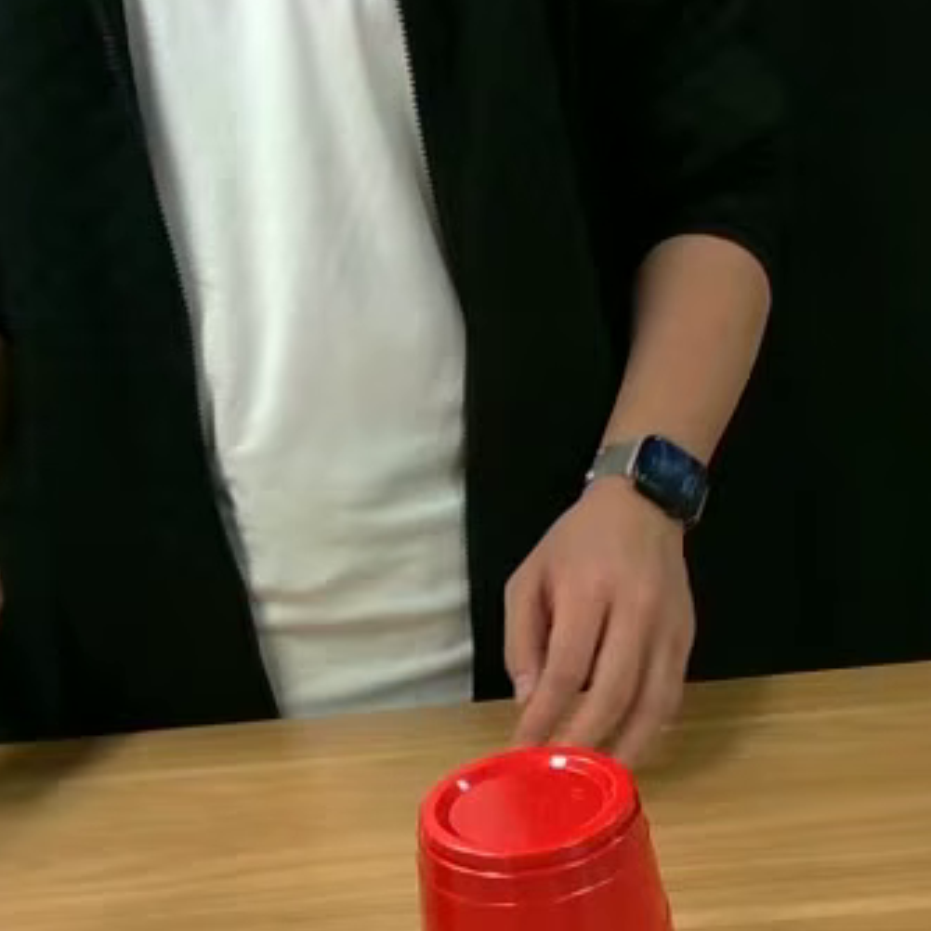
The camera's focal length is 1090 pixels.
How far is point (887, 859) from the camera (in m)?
0.45
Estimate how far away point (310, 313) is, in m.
0.60
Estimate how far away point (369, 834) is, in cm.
52.3
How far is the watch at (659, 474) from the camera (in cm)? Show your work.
Actual span: about 5.7 cm
Edge pixels: (605, 448), (706, 497)
Span in the image = sqrt((706 - 605)^2 + (497 - 448)^2) = 112 px
Depth = focal length * actual span / span in the image = 1090 * 5.7 / 112 = 55.5 cm
